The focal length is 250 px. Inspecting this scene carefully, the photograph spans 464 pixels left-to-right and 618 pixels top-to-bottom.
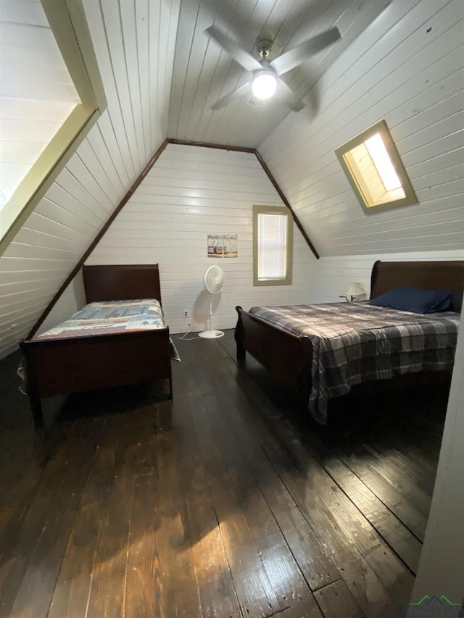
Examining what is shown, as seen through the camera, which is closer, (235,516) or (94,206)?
(235,516)

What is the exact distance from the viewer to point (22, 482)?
1.39 meters

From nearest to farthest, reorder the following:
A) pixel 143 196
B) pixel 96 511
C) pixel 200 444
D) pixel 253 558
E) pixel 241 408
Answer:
1. pixel 253 558
2. pixel 96 511
3. pixel 200 444
4. pixel 241 408
5. pixel 143 196

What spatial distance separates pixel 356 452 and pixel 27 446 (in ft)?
7.10

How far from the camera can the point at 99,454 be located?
159cm

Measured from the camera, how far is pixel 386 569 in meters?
0.97

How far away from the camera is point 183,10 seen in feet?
5.74

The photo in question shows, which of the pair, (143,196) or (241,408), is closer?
(241,408)

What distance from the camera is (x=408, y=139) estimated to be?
2.19 metres

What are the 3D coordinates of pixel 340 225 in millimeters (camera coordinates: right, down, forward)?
(1625, -1250, 3715)

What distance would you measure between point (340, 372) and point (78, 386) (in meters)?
1.99

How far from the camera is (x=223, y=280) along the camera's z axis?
13.2 feet

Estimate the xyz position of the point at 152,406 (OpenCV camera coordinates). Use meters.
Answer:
(-0.68, 0.84, 2.12)

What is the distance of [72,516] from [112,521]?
201mm

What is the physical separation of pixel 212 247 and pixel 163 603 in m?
3.86

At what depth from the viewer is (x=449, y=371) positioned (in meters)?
2.05

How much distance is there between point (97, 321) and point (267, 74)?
259cm

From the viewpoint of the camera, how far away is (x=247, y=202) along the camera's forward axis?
165 inches

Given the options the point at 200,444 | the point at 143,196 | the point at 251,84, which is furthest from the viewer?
the point at 143,196

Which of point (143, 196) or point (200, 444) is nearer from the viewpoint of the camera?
point (200, 444)

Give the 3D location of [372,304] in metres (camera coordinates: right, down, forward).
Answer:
(1.78, -0.06, 3.14)

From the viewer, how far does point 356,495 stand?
128cm

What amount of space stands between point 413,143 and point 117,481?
3.39 meters
